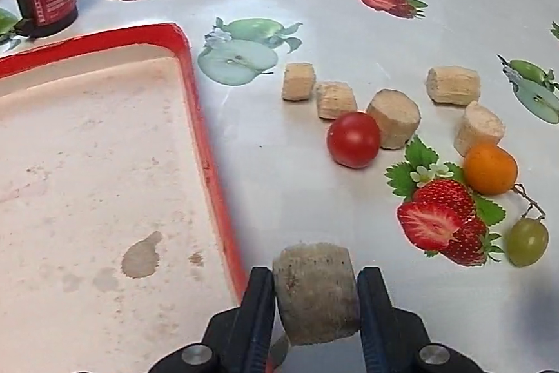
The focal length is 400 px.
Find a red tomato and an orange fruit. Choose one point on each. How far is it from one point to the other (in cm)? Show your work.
Red tomato: at (353, 137), depth: about 22.6 cm
Orange fruit: at (489, 169), depth: about 22.5 cm
Gap across the image: about 8.6 cm
Depth gap = 22.6 - 22.5 = 0.1 cm
Distance = sqrt(gap across the image^2 + depth gap^2) = sqrt(8.6^2 + 0.1^2) = 8.6 cm
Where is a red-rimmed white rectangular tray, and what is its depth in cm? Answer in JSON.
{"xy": [63, 236], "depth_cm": 18.4}
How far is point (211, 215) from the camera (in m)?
0.207
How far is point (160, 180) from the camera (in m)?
0.216
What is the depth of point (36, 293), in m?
0.162
